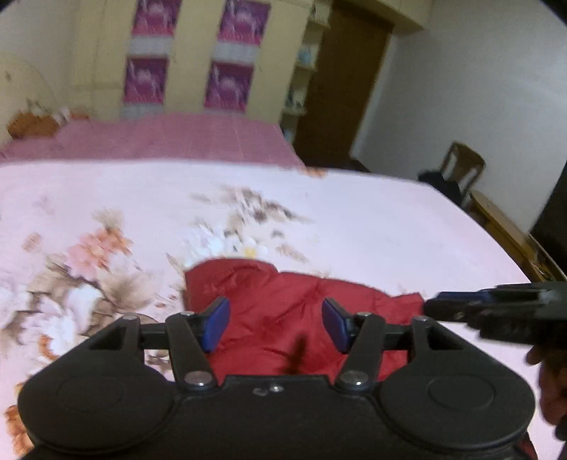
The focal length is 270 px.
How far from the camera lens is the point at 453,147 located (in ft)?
5.588

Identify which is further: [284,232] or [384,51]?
[384,51]

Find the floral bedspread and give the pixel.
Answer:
(354,219)

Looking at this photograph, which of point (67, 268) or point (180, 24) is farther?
point (180, 24)

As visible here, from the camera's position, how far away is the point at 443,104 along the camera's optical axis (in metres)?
1.779

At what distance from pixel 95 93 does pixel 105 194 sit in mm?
2257

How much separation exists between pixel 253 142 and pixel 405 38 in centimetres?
232.5

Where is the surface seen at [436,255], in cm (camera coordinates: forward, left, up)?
(45.0, -30.6, -3.0)

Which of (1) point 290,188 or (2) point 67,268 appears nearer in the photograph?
(2) point 67,268

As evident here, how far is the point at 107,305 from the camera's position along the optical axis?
230mm

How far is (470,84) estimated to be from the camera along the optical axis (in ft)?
4.783

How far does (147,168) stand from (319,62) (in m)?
2.581

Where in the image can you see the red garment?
(283,304)

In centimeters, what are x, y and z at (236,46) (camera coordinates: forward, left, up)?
(176.1, 37.2, 164.7)

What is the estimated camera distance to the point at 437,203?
648 millimetres

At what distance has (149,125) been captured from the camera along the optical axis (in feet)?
4.625

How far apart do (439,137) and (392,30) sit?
4.943 feet

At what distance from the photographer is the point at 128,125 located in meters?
1.373

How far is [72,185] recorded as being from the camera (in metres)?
0.363
